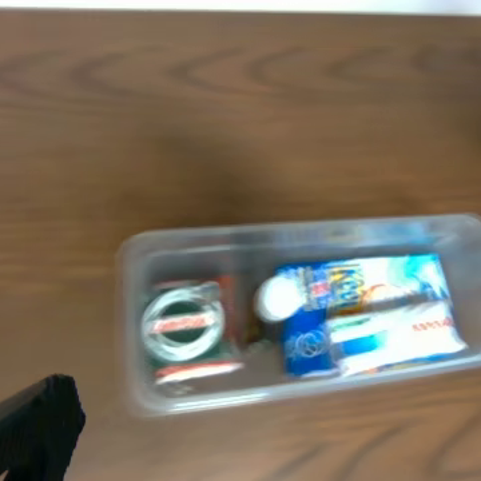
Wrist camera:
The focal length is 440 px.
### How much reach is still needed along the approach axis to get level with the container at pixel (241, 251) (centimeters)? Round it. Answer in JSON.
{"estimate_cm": 28}

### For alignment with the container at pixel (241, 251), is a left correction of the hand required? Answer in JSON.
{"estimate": true}

